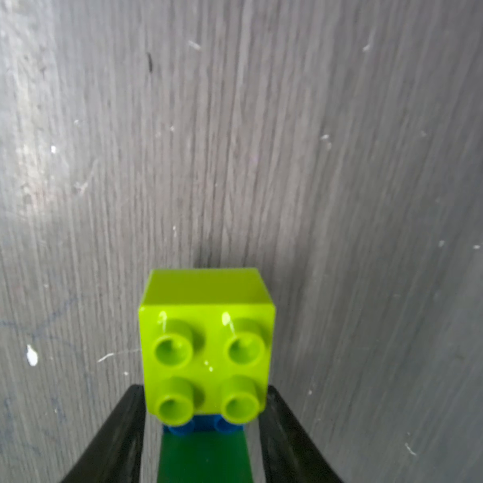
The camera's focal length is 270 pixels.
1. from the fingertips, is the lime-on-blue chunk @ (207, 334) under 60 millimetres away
Yes.
